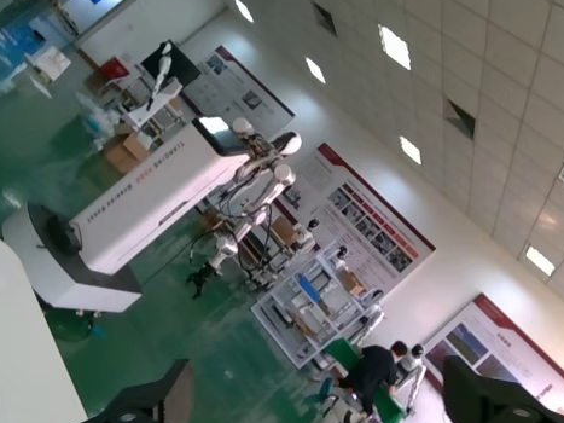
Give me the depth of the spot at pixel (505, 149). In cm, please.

436.5

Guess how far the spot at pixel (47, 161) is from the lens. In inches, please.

147.0

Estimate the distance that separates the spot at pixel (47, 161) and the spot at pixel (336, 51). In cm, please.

367.5

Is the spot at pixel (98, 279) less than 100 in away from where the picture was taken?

yes

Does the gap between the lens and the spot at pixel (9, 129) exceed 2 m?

yes

